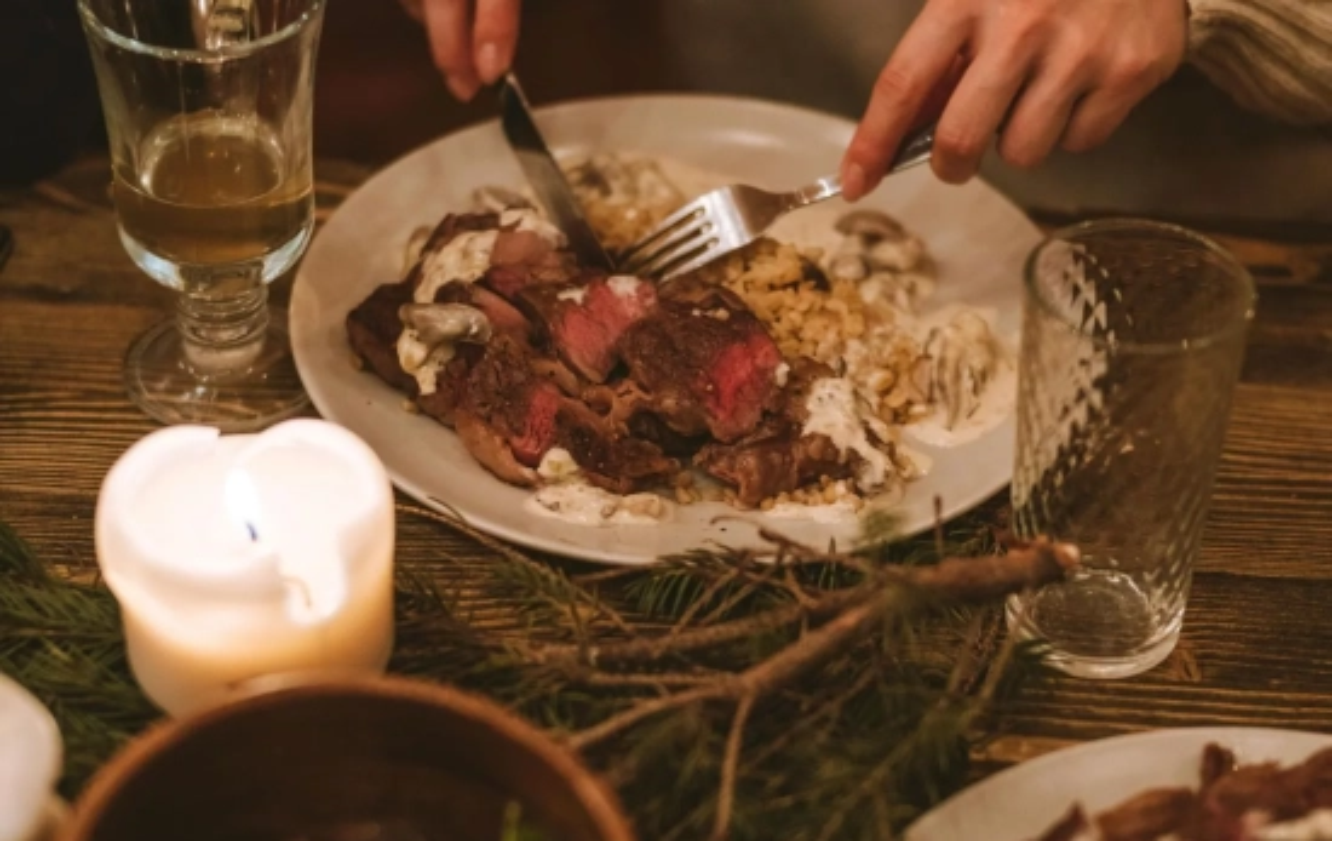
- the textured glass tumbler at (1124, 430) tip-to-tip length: 12.8 centimeters.
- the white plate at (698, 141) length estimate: 25.5 centimeters.
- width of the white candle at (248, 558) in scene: 7.4 centimeters.
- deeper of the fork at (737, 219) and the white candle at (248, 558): The fork.
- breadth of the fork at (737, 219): 2.0 centimeters.
